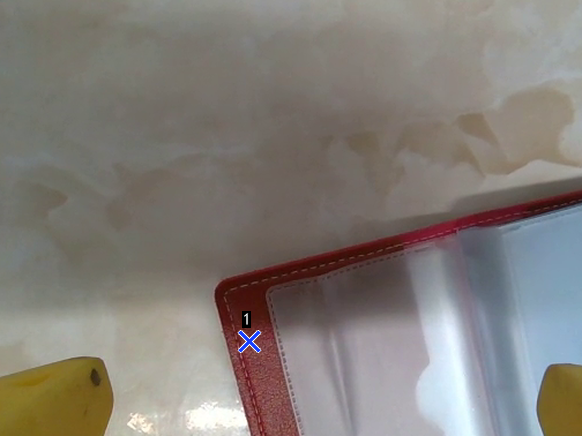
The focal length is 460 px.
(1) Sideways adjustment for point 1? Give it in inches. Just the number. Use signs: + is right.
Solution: -0.9
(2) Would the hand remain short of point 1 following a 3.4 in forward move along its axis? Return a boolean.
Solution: False
